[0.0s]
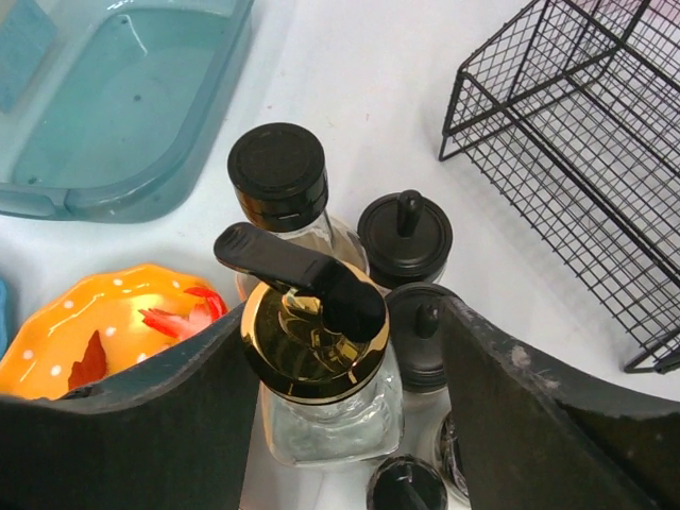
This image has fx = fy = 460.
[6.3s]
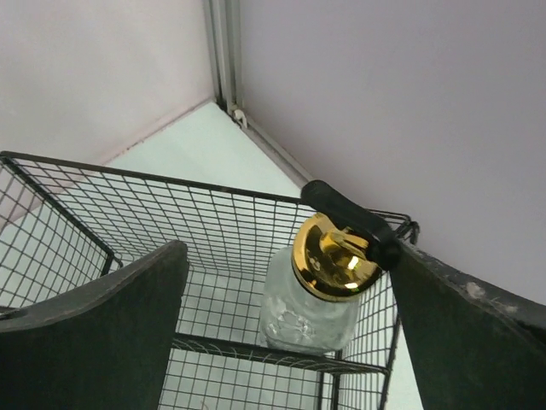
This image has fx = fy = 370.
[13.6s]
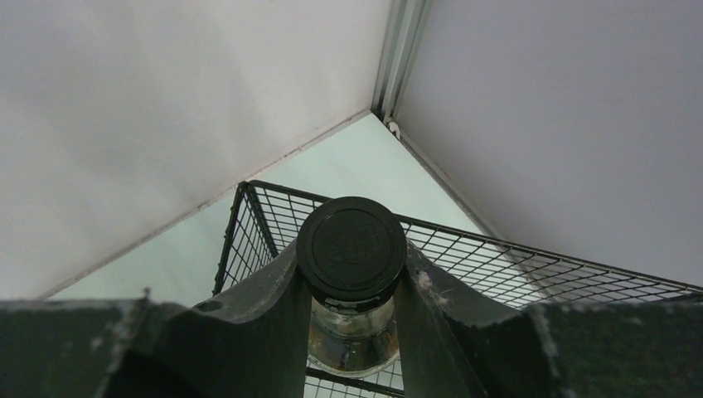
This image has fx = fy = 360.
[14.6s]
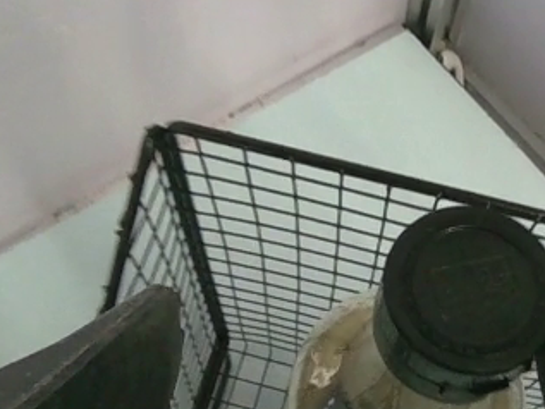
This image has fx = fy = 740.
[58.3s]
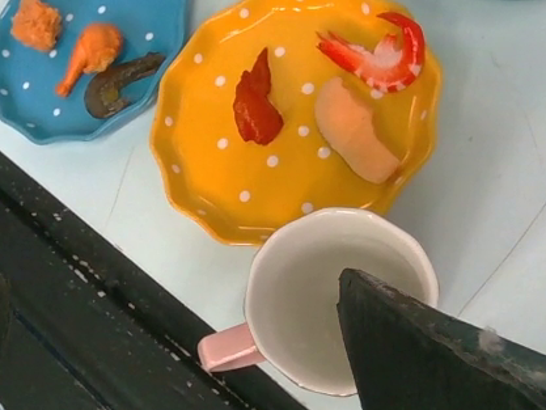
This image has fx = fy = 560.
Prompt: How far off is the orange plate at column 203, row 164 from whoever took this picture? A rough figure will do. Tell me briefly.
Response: Around 0.40 m.

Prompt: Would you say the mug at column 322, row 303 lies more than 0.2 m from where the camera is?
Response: yes

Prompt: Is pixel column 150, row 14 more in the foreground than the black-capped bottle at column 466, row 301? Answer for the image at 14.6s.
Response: no

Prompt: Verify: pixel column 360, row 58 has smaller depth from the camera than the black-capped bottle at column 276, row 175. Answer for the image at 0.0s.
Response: no

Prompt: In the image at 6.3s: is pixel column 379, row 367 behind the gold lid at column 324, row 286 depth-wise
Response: yes

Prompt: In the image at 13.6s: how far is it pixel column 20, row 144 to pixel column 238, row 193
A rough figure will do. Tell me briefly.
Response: About 0.18 m.

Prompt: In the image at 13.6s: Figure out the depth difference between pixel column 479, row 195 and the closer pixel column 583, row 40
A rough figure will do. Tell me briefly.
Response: Close to 0.20 m.

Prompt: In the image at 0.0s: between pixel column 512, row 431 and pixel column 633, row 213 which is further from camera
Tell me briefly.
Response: That would be pixel column 633, row 213.

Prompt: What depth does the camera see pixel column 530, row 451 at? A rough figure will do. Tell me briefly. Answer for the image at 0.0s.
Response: It's about 0.07 m away.

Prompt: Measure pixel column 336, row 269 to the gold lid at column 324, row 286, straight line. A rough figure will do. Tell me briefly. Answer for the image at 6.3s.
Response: 0.01 m

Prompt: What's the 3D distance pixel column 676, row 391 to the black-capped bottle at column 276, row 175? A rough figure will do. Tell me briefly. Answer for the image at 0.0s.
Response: About 0.37 m.

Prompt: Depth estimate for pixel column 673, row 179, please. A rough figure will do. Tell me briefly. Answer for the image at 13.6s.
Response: Roughly 0.28 m from the viewpoint.

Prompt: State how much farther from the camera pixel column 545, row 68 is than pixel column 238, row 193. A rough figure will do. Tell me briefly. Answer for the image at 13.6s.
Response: Just about 0.13 m.

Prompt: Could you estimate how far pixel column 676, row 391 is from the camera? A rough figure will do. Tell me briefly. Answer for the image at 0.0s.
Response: I'd say 0.34 m.

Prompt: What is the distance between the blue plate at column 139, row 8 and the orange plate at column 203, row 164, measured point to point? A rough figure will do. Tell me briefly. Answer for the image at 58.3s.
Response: The distance is about 0.16 m.

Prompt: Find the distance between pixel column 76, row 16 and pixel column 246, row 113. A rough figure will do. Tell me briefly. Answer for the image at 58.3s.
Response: It comes to 0.21 m.

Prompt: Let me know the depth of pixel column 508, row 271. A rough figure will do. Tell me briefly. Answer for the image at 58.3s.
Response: Around 0.35 m.

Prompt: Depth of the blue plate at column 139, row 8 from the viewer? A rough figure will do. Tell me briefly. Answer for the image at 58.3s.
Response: It's about 0.46 m away.

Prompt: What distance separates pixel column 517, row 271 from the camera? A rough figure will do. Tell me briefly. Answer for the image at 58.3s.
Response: Somewhere near 0.35 m.

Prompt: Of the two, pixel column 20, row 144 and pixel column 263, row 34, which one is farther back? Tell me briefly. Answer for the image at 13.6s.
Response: pixel column 263, row 34

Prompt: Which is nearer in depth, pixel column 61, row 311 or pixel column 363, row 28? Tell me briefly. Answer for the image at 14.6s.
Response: Closer: pixel column 61, row 311

